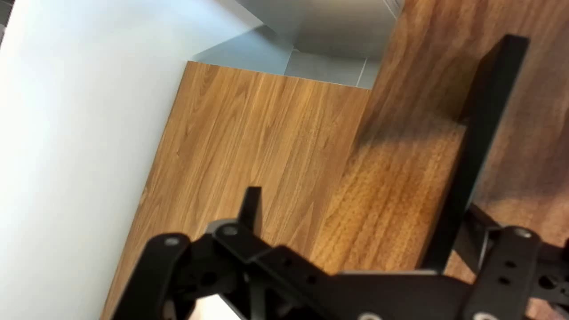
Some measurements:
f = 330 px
[request] the lighter wood panel near 266,146 further from lens than the long black bar handle near 482,151
Write 1 for yes and 0 for no.
[reply] 1
[request] Compute the norm of the vector from the lighter wood panel near 266,146 to the point at 337,94.
[reply] Around 15.5 cm, point to point.
[request] What's the range from the camera to the point at 170,34?
[reply] Depth: 76.3 cm.
